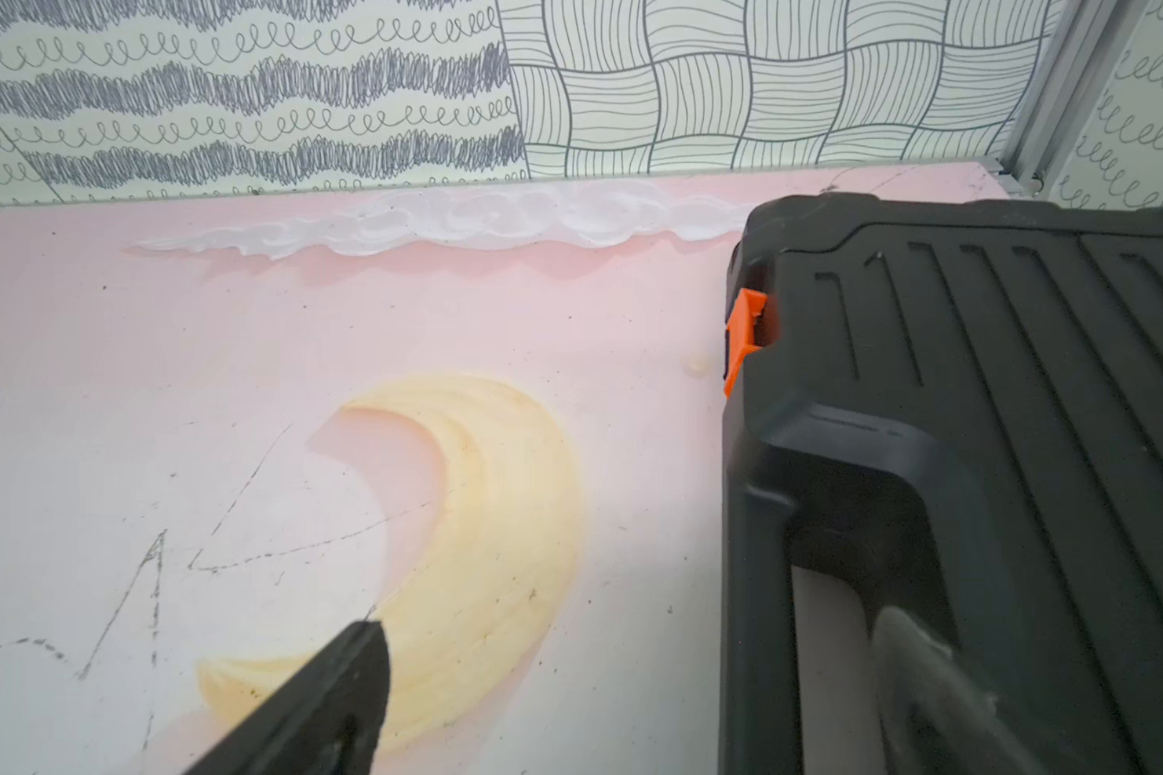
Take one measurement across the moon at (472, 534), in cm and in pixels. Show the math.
Physical size ≈ 13.7 cm
Opposite edges: (456, 374), (489, 691)
Apparent size = √((489 − 456)² + (691 − 374)²) = 319 px
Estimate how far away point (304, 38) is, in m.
0.370
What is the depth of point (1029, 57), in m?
0.380
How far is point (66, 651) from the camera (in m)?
0.188
